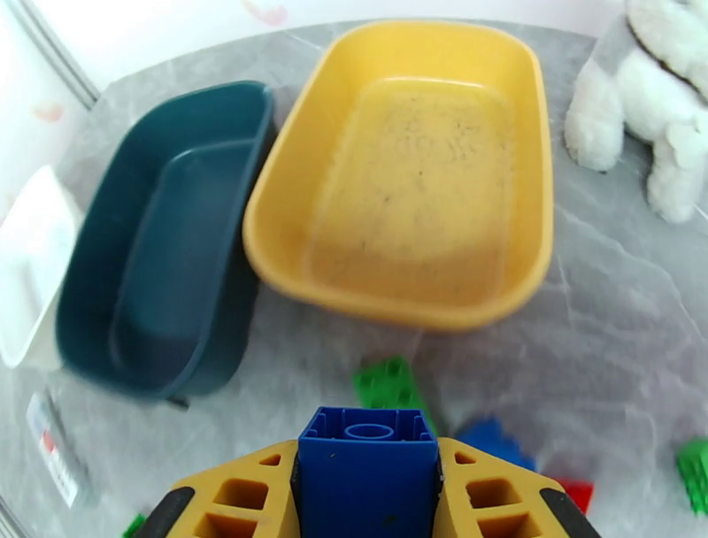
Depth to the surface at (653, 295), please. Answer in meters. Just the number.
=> 0.199
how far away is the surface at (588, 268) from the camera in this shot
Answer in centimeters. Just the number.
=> 21.8
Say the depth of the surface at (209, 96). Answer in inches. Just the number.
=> 10.5
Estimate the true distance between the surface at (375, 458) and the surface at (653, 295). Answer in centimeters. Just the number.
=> 24.0
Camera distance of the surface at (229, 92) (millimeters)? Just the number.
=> 263
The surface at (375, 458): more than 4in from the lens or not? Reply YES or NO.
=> NO
